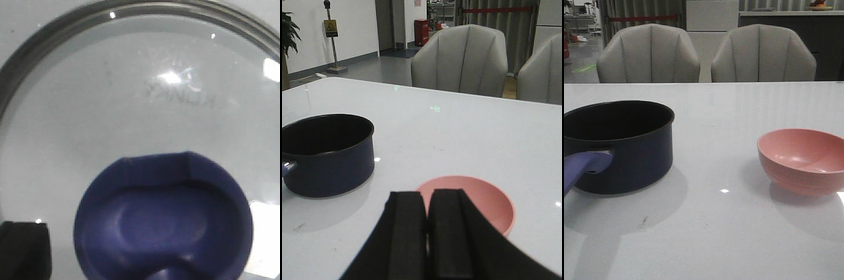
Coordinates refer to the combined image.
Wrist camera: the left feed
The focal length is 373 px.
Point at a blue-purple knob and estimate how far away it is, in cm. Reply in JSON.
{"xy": [161, 230], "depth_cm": 13.3}
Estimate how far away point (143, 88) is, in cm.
17.1
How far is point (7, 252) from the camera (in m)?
0.091
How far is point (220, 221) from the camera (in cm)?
13.1
